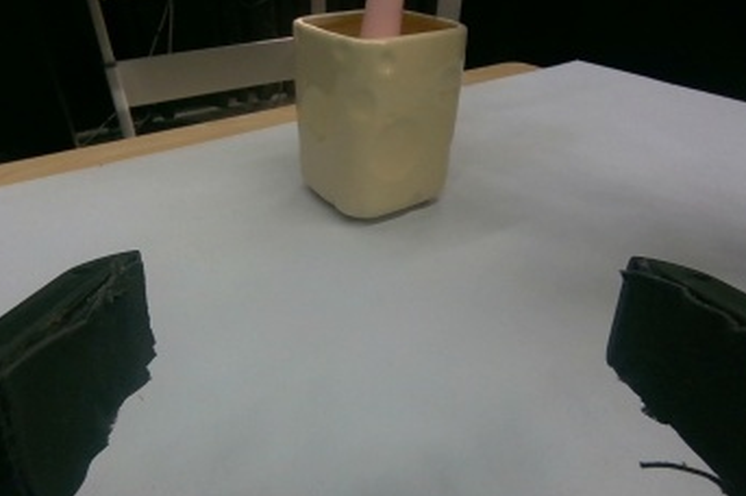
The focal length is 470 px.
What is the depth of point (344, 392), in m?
0.200
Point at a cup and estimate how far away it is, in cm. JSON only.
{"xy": [377, 85], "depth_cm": 24.9}
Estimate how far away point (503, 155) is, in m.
0.388
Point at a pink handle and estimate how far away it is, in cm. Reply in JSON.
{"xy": [381, 27], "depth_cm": 27.9}
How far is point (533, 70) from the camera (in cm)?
60.3
